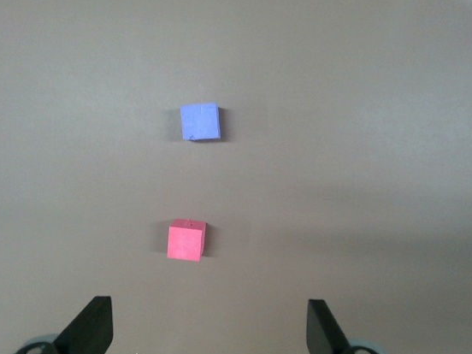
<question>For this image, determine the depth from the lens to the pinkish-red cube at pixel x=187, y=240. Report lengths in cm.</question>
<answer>59.8 centimetres</answer>
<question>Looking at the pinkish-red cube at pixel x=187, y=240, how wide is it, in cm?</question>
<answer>6.6 centimetres</answer>
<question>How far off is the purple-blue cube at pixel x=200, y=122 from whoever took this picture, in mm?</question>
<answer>568 millimetres</answer>
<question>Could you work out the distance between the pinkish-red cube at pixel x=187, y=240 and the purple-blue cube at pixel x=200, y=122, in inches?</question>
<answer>8.3 inches</answer>
